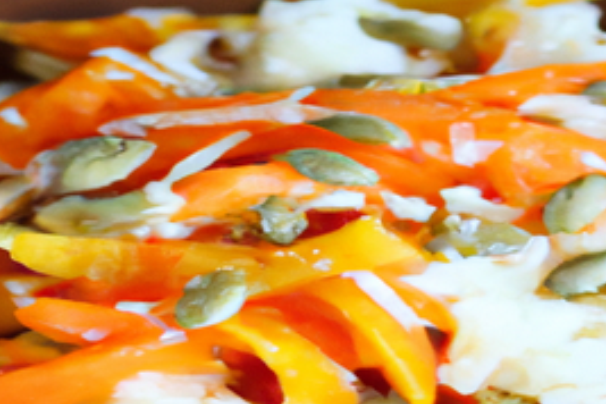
what is distance between the green pumpkin seed at column 414, row 32 and the yellow bell pepper strip at column 212, row 255
Report lengths in inches. No need to be exact.
3
I'd like to know which is nearer the camera: the yellow bell pepper strip at column 212, row 255 or the green pumpkin seed at column 414, row 32.
yellow bell pepper strip
What's the camera depth reading for the orange carrot at column 28, row 389 in inches? No need to be exact.
8
For this image, determine the depth of the point at column 280, row 341. Report lengths in inches. No need to be exact.
8
